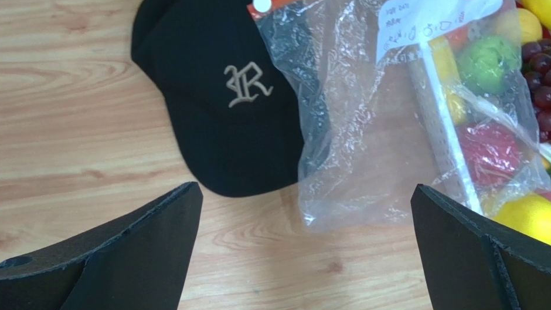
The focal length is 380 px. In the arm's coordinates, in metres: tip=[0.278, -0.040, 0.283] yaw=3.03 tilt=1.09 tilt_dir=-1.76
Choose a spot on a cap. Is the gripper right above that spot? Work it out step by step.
Cap: at (199, 51)
Going straight down, the gripper lands at: (273, 215)
Offset right in the image ≈ -0.077 m
Offset up in the image ≈ 0.145 m
Image right, in the arm's axes = (cos(yaw), sin(yaw)) = (cos(3.03), sin(3.03)) = (-0.994, 0.111)
Image up, in the arm's axes = (-sin(yaw), cos(yaw)) = (-0.111, -0.994)
Move = offset right · image right + offset up · image up = -0.077 · (-0.994, 0.111) + 0.145 · (-0.111, -0.994) = (0.060, -0.153) m
Goal = tip + move = (0.278, -0.040) + (0.060, -0.153) = (0.338, -0.193) m
Length of the move = √(0.060² + (-0.153)²) = 0.164 m
Lined up (within 0.02 m)? 0.164 ≥ 0.02, so no
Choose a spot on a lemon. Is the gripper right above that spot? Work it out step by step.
Lemon: at (530, 215)
Going straight down, the gripper lands at: (273, 215)
Offset right in the image ≈ 0.219 m
Offset up in the image ≈ -0.001 m
Image right, in the arm's axes = (cos(yaw), sin(yaw)) = (cos(3.03), sin(3.03)) = (-0.994, 0.111)
Image up, in the arm's axes = (-sin(yaw), cos(yaw)) = (-0.111, -0.994)
Move = offset right · image right + offset up · image up = 0.219 · (-0.994, 0.111) + (-0.001) · (-0.111, -0.994) = (-0.218, 0.025) m
Goal = tip + move = (0.278, -0.040) + (-0.218, 0.025) = (0.060, -0.015) m
Length of the move = √((-0.218)² + 0.025²) = 0.219 m
Lined up (within 0.02 m)? 0.219 ≥ 0.02, so no
